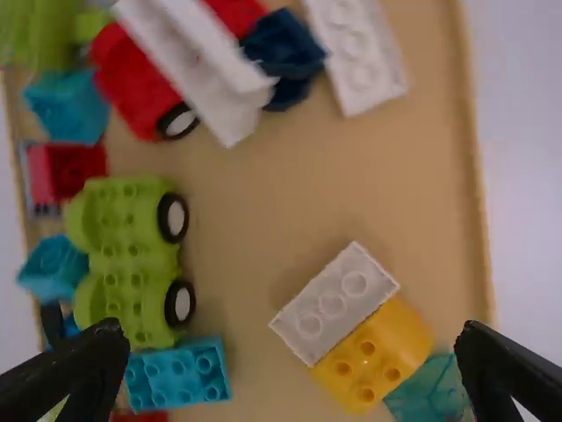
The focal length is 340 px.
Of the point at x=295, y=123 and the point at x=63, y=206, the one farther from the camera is the point at x=63, y=206.
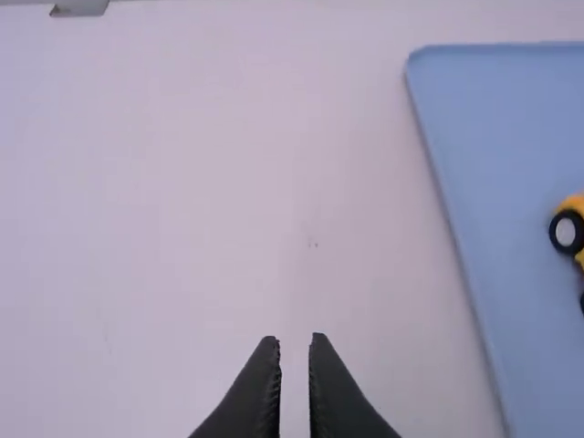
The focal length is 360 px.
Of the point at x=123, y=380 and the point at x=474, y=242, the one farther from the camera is the point at x=474, y=242.
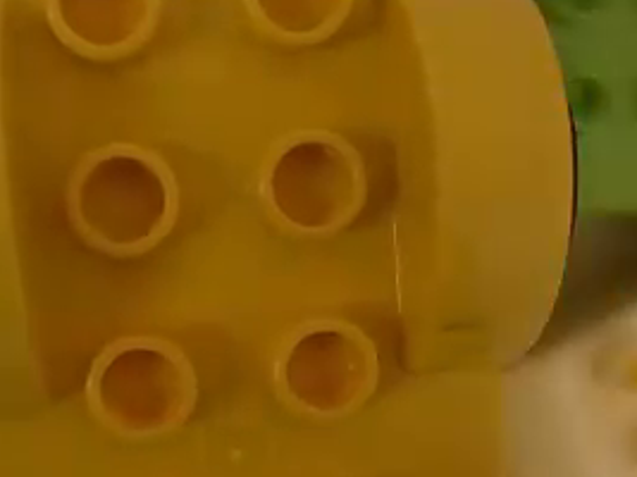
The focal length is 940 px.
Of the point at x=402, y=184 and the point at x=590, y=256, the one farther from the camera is the point at x=590, y=256.
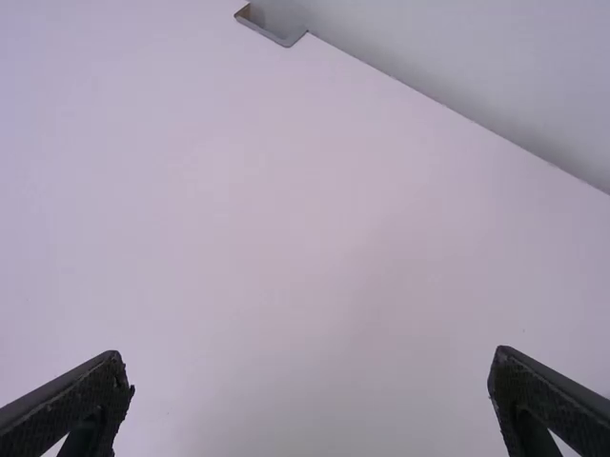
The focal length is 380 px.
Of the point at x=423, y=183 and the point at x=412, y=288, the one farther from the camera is the point at x=423, y=183.
